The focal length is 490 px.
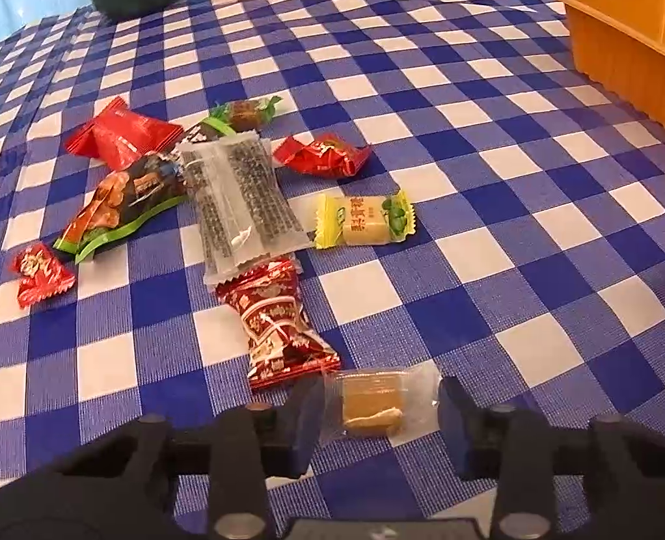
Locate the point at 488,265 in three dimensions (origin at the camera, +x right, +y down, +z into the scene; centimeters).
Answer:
(6.9, -0.2, 20.8)

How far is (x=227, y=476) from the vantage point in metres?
0.074

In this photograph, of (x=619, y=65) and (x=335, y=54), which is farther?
(x=335, y=54)

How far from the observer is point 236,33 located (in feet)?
1.296

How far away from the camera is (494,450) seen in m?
0.087

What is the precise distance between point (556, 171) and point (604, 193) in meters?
0.031

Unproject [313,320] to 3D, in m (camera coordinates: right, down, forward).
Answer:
(-0.008, 0.020, 0.195)

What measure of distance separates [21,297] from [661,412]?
0.281 m

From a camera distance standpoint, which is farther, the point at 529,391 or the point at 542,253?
the point at 542,253

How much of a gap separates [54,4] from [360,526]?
0.978m

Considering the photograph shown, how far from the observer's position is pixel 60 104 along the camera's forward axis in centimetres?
33.5

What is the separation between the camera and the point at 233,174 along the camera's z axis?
218 millimetres

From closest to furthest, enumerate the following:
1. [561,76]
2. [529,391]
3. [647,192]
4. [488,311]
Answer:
[529,391]
[488,311]
[647,192]
[561,76]

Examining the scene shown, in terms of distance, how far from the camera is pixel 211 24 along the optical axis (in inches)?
16.65

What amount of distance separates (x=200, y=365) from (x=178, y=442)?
9.7 centimetres

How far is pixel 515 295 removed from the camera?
0.196 meters

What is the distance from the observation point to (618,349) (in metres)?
0.174

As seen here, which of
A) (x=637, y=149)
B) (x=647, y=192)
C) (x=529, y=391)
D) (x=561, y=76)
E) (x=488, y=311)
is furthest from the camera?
(x=561, y=76)

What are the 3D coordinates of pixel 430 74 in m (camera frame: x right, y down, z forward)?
(0.068, -0.141, 0.326)

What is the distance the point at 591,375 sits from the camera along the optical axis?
0.548 feet

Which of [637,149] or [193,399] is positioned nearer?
[193,399]

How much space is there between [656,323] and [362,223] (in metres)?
0.141

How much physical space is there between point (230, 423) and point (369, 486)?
76 mm
